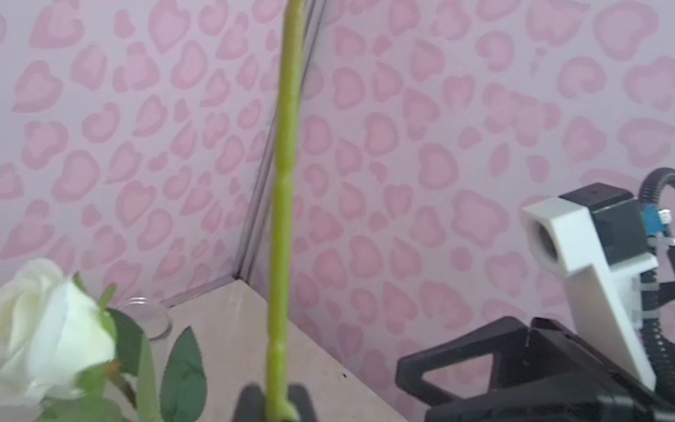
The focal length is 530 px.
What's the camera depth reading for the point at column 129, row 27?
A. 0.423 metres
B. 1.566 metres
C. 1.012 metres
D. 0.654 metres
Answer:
D. 0.654 metres
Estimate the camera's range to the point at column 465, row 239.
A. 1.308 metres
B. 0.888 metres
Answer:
B. 0.888 metres
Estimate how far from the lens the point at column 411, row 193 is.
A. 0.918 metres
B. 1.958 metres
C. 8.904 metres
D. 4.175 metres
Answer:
A. 0.918 metres
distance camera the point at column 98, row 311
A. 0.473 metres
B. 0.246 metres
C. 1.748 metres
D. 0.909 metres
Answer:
B. 0.246 metres
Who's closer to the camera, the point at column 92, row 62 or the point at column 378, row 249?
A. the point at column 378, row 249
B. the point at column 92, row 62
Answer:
B. the point at column 92, row 62
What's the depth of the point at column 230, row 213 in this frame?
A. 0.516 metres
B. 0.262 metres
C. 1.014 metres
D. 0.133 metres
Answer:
C. 1.014 metres
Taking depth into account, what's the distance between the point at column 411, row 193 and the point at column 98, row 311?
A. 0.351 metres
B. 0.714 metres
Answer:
B. 0.714 metres
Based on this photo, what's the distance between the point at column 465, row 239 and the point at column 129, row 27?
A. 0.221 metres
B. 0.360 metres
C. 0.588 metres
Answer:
C. 0.588 metres
